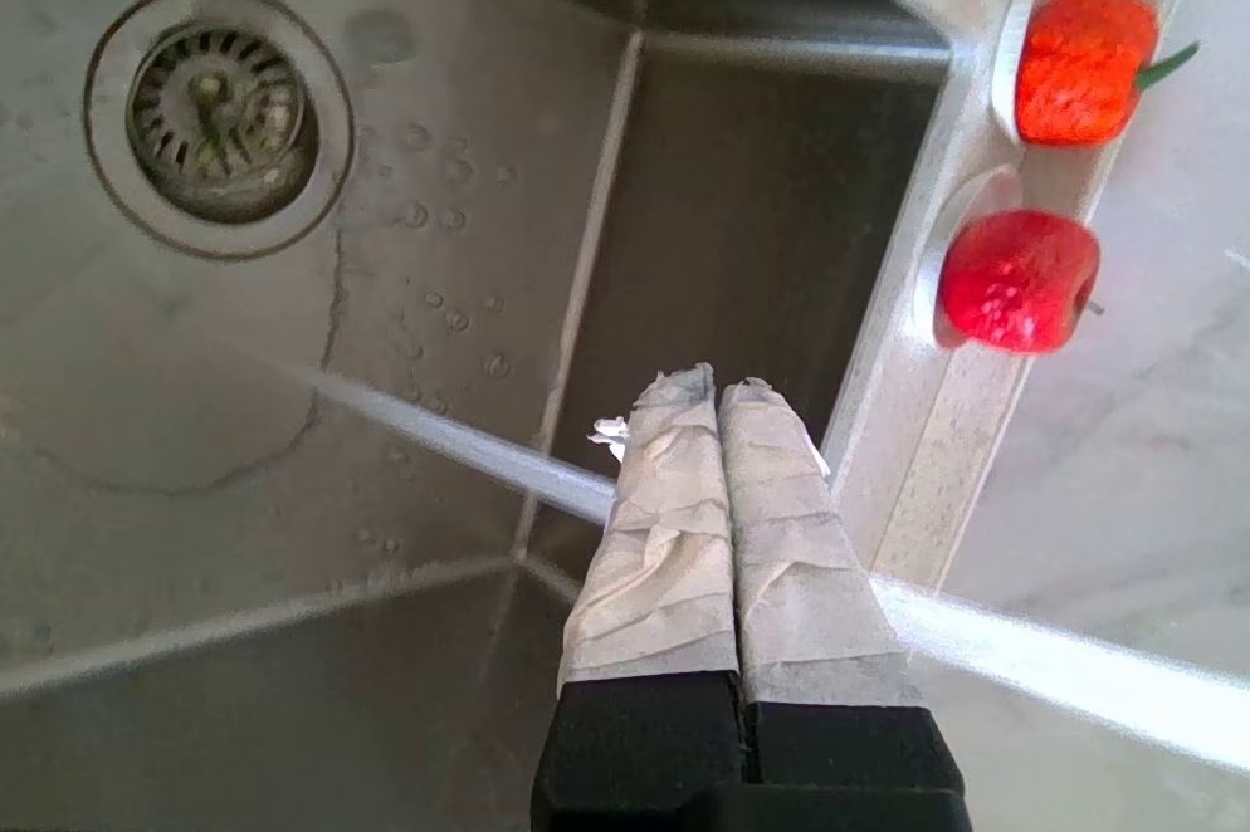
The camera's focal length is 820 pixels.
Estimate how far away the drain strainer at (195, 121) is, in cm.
37.2
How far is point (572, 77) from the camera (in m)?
0.518
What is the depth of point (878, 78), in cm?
44.6
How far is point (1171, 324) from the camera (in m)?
0.473
